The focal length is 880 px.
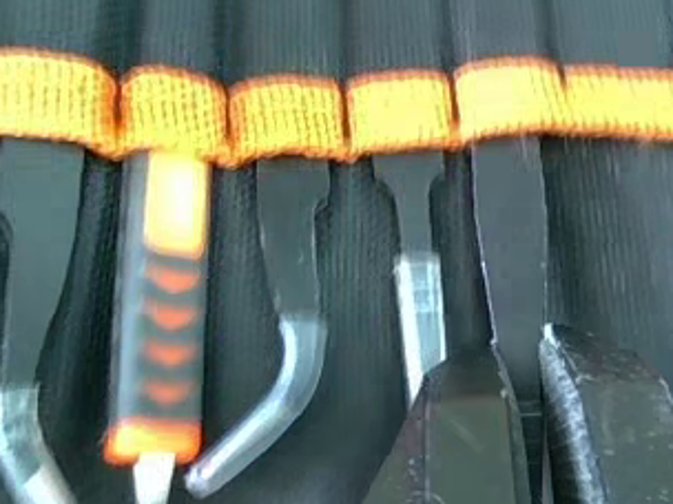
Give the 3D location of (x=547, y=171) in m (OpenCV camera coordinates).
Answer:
(0.028, -0.011, 0.114)

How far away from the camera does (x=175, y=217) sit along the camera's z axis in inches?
4.27

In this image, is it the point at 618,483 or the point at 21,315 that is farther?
the point at 21,315

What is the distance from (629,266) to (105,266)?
0.216ft

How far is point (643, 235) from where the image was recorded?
0.368 ft

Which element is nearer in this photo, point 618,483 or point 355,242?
point 618,483

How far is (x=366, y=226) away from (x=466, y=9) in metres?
0.036

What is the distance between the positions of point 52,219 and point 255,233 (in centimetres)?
2.4

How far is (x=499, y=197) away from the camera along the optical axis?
0.363ft

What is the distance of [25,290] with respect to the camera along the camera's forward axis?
10.4cm

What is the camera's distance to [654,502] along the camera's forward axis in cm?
6.2

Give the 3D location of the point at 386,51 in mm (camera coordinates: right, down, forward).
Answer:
(7, -27, 120)

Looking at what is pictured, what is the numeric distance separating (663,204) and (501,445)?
5.6cm

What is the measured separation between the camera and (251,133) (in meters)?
0.114

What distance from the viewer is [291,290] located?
0.355 ft

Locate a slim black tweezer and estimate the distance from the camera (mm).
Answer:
(508,224), 109 mm

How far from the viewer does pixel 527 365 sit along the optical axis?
3.98 inches
